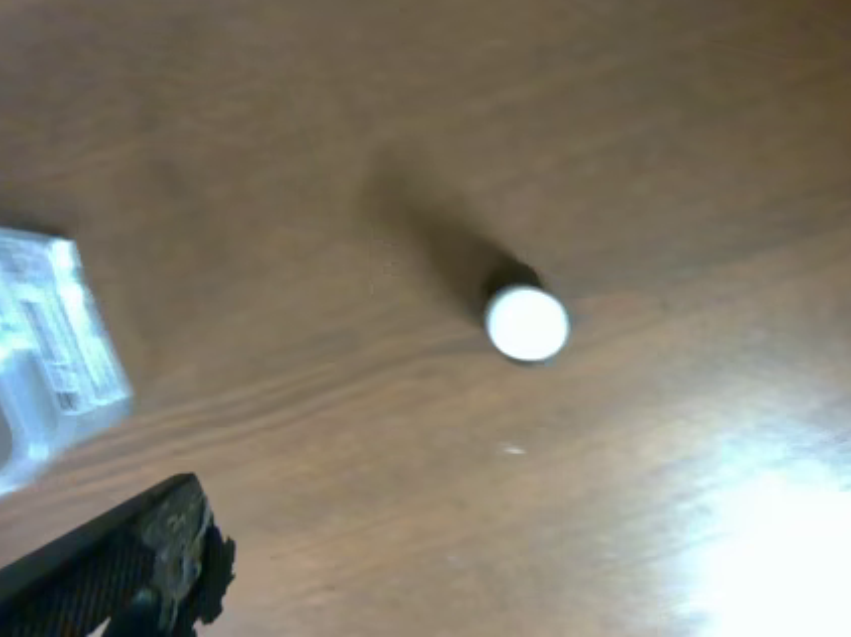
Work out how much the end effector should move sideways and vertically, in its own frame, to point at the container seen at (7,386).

left by 0.222 meters; down by 0.089 meters

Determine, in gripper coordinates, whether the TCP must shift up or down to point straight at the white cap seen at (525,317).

down

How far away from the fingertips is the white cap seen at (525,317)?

0.174 meters

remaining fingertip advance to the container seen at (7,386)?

0.159 meters

